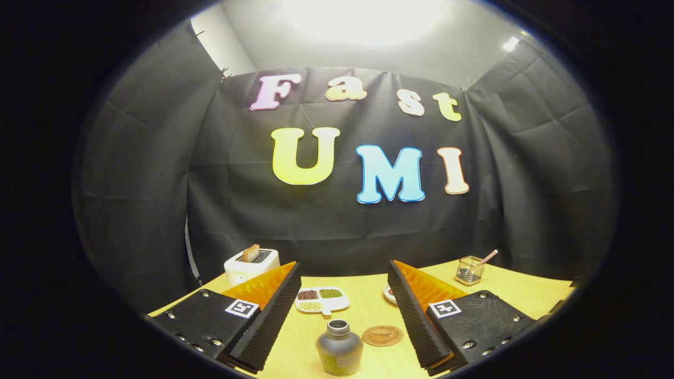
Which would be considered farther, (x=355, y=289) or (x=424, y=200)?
(x=424, y=200)

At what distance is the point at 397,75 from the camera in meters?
0.91

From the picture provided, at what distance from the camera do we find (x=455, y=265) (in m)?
0.60

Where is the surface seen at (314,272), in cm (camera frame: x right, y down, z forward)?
(-9.6, 38.9, 67.2)

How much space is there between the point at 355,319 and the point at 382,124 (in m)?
0.88

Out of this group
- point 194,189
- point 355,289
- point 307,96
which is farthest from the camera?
point 307,96

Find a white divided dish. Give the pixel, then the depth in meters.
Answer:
(322, 300), 0.397 meters

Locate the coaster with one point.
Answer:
[382, 336]

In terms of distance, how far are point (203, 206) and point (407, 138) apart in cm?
103.9

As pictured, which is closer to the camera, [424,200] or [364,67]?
[424,200]

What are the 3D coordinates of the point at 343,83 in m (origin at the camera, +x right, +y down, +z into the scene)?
(0.027, -0.692, 0.867)

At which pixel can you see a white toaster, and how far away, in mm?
(251,265), 382 mm

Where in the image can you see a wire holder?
(469, 270)

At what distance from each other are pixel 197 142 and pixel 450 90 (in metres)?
1.66

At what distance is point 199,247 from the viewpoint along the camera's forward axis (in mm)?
648

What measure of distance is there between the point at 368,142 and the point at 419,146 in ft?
0.86

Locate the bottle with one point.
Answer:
(339,347)

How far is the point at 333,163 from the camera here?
75.2 centimetres

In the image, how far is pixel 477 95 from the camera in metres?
0.84

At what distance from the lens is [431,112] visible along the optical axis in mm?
861

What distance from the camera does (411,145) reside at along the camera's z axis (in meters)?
0.80

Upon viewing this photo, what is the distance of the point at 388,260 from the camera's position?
0.70 m
